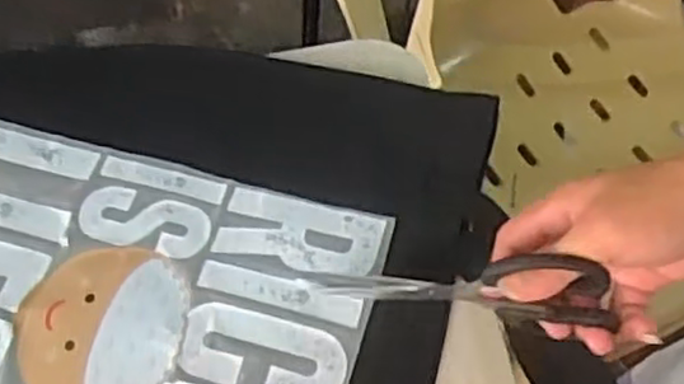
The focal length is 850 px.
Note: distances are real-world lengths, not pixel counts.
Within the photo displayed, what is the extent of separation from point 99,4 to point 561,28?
3.870 feet

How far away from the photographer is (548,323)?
480 millimetres

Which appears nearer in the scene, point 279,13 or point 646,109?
point 646,109

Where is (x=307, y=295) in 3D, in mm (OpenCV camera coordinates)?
(-22, 65, 535)

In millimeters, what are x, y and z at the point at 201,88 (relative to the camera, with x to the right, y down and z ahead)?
(-99, -73, 596)

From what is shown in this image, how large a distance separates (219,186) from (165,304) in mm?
89

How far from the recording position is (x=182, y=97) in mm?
597

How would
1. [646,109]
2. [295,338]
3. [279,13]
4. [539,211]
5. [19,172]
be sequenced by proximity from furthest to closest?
1. [279,13]
2. [646,109]
3. [19,172]
4. [295,338]
5. [539,211]

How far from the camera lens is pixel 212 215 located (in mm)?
561

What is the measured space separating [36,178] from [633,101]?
0.689 meters

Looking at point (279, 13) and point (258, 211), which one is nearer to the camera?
point (258, 211)

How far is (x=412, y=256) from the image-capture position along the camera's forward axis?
1.793 ft

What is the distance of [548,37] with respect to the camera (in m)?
1.003

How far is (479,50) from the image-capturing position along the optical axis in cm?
98.9

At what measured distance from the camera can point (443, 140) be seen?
0.567m

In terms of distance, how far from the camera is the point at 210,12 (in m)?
1.676

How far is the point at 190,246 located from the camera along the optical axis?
551 mm

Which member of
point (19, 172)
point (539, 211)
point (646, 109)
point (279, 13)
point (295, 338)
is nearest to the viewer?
point (539, 211)

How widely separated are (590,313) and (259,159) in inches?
9.22

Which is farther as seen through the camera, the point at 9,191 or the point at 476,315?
the point at 9,191

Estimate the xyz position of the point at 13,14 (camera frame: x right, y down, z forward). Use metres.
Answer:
(-0.703, -0.379, 1.808)

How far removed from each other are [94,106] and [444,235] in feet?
0.859

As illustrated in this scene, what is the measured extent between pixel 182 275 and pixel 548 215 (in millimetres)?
230
